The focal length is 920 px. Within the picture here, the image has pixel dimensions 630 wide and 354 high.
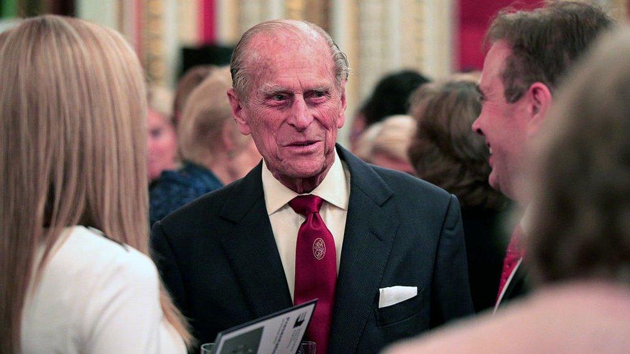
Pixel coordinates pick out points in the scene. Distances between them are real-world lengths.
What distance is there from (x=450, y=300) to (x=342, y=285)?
0.30 metres

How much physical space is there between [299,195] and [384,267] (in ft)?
0.95

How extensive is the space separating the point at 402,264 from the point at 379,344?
0.72 feet

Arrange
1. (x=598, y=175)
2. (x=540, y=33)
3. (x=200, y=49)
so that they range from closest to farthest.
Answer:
(x=598, y=175), (x=540, y=33), (x=200, y=49)

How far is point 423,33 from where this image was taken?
378 inches

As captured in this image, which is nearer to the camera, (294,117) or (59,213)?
(59,213)

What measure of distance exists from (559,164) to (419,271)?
1.46 m

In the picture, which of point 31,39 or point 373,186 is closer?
point 31,39

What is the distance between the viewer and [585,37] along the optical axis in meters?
2.23

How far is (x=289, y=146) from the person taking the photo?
235 centimetres

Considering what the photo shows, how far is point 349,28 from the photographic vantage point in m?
9.03

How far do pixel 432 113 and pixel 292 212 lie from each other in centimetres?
110

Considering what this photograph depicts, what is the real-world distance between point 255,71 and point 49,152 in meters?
0.80

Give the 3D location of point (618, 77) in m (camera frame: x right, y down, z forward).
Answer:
(0.30, -0.10, 0.91)

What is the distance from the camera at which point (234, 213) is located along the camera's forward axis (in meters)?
2.42

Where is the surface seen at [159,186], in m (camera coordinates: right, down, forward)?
(-0.64, 0.04, 3.80)

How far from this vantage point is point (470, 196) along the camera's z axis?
3.10 m

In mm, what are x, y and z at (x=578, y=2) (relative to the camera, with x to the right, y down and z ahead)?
(668, -442, 2324)

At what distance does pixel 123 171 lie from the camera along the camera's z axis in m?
1.77

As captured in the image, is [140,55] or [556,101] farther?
[140,55]

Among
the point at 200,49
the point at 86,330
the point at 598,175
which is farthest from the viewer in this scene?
the point at 200,49

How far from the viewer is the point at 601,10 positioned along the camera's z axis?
2.31 metres

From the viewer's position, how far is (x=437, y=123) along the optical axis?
10.9 ft
